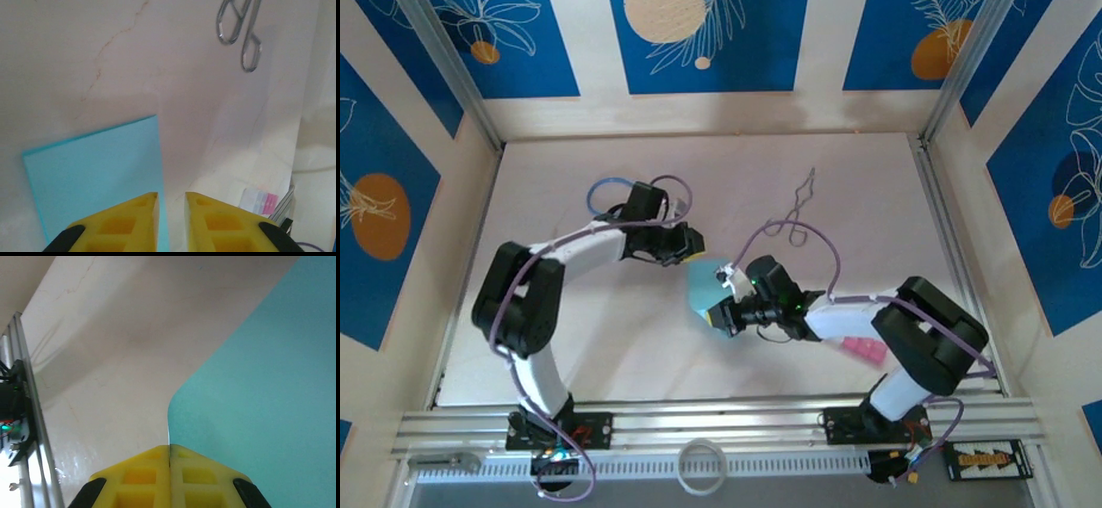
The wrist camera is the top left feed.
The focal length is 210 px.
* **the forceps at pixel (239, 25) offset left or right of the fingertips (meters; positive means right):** +0.080
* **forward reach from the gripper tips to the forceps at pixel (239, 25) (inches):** 7.8
